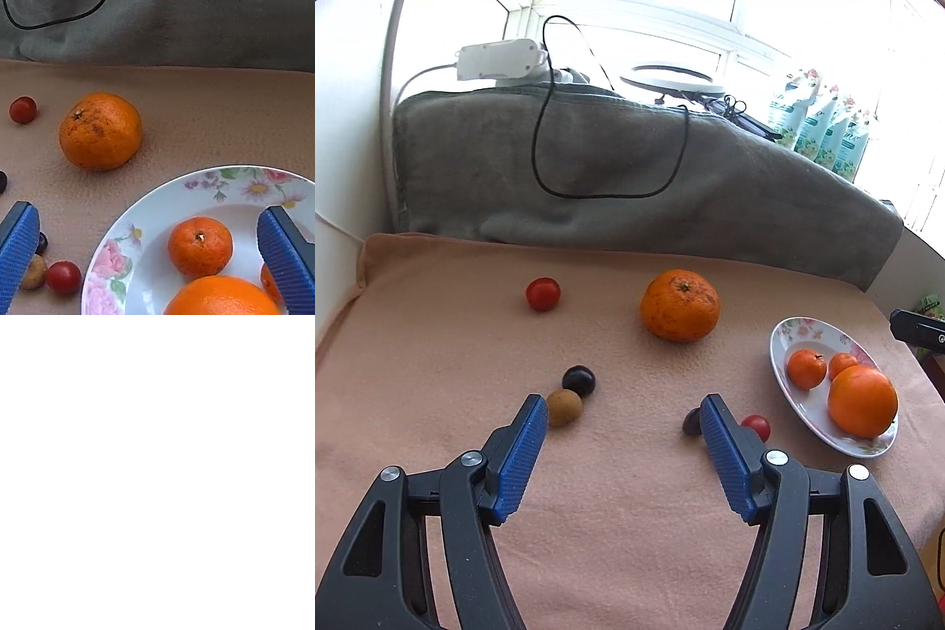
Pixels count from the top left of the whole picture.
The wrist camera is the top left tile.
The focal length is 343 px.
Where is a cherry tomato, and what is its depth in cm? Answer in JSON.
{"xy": [23, 108], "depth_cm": 37.4}
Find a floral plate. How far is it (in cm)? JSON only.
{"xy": [310, 196], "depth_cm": 20.4}
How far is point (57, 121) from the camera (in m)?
0.371
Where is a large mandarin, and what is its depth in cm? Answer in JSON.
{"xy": [101, 130], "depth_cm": 27.3}
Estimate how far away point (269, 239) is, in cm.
10.1
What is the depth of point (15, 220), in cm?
10.1
